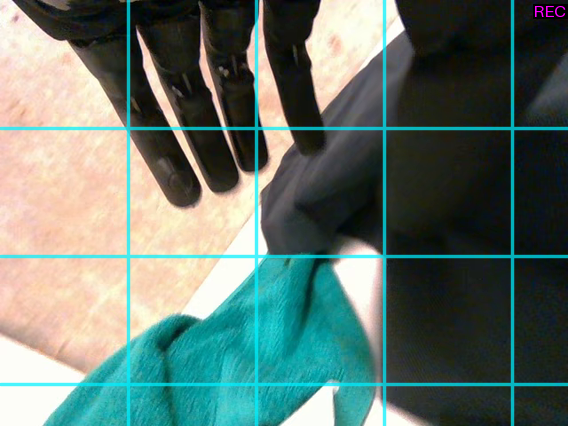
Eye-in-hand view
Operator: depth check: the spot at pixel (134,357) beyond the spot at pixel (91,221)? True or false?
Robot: false
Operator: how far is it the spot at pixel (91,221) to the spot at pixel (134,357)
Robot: 17.4 in
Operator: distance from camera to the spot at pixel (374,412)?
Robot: 7.1 in
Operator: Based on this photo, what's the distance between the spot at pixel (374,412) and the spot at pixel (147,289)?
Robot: 21.6 in
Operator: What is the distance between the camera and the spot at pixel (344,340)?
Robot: 8.7 in
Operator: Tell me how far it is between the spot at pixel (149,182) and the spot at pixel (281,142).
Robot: 10.2 in
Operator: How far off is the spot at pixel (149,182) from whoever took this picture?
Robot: 24.4 in
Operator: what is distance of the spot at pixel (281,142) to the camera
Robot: 26.9 in
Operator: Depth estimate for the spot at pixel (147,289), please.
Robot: 25.2 in
